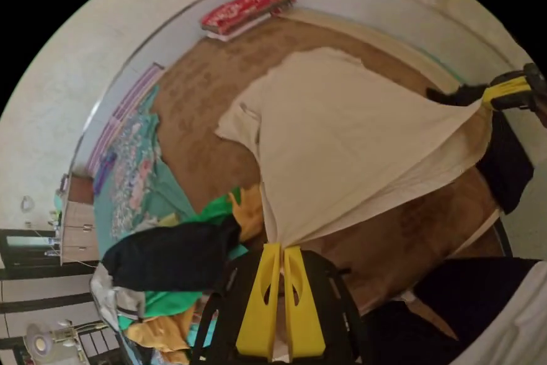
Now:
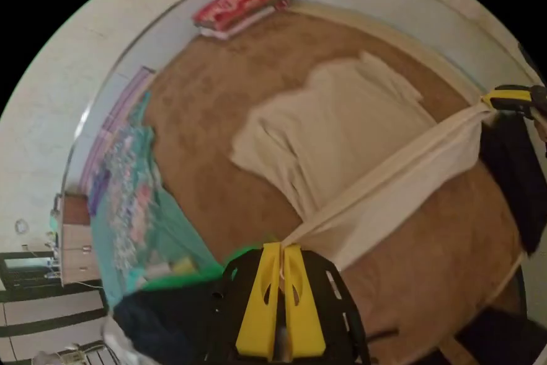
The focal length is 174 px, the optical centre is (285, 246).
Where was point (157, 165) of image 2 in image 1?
[158, 143]
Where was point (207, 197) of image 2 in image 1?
[195, 163]
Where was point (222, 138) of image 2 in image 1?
[212, 118]
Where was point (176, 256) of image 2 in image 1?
[164, 213]
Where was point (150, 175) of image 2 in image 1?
[152, 152]
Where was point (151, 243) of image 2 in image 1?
[145, 207]
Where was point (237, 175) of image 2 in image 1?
[219, 145]
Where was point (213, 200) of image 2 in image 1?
[199, 165]
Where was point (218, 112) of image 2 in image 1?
[211, 99]
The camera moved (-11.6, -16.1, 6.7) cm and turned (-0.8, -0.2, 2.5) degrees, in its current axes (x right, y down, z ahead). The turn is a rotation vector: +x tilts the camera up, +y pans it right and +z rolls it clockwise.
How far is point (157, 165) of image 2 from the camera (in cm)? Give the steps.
Match in image 1: (158, 143)
Lens distortion: too large to triangulate
Depth by eye: about 61.1 cm
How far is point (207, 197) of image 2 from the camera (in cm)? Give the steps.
Match in image 1: (195, 163)
Lens distortion: too large to triangulate
Depth by eye: about 52.8 cm
